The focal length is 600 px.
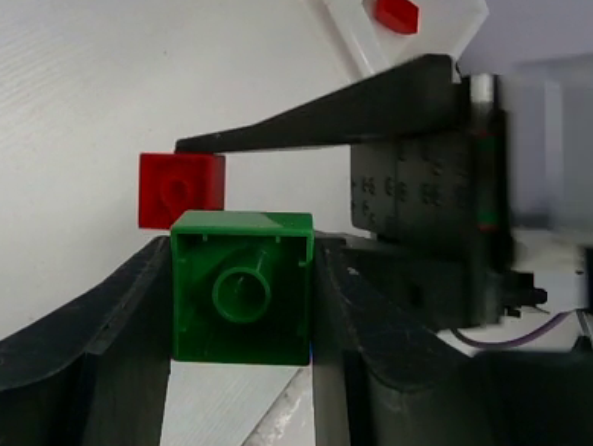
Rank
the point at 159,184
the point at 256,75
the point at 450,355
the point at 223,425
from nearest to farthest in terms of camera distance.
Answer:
1. the point at 450,355
2. the point at 159,184
3. the point at 223,425
4. the point at 256,75

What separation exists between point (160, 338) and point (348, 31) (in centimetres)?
48.3

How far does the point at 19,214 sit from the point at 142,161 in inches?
6.40

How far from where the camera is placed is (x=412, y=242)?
0.718 feet

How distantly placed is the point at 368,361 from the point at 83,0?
393 millimetres

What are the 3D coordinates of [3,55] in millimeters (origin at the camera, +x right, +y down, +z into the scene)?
(-183, -104, 355)

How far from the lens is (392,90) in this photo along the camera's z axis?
0.621 feet

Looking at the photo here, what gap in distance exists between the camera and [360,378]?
0.233 feet

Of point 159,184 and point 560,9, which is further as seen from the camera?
point 560,9

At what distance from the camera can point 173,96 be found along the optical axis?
0.445 meters

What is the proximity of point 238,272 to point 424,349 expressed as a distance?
5.4 cm

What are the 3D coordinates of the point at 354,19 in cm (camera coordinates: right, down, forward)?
(5.4, -19.0, 54.8)

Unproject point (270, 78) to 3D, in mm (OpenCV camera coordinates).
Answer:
(-23, -127, 519)

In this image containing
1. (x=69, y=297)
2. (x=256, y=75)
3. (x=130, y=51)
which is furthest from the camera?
(x=256, y=75)

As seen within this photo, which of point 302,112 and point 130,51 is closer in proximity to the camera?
point 302,112

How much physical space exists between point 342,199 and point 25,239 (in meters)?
0.308

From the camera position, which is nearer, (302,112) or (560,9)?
(302,112)

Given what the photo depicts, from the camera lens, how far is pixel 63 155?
1.251ft

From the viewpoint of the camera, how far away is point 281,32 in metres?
0.531

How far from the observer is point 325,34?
57.4cm

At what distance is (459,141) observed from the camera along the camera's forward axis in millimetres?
186

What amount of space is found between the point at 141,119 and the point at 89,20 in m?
0.077

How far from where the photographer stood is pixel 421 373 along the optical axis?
0.074 metres
